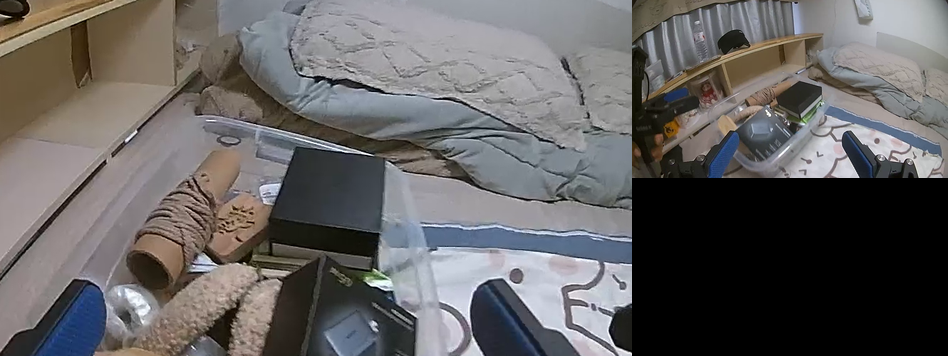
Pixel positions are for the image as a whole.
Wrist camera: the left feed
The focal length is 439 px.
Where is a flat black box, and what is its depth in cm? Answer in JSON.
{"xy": [330, 197], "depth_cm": 38.3}
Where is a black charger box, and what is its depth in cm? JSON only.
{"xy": [352, 354], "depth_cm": 24.2}
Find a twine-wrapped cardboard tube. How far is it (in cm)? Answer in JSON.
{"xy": [181, 218], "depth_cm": 35.9}
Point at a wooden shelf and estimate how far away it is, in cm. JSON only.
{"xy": [60, 13], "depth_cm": 54.2}
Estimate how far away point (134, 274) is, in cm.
33.2
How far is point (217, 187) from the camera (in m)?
0.430
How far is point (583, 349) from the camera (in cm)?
45.3
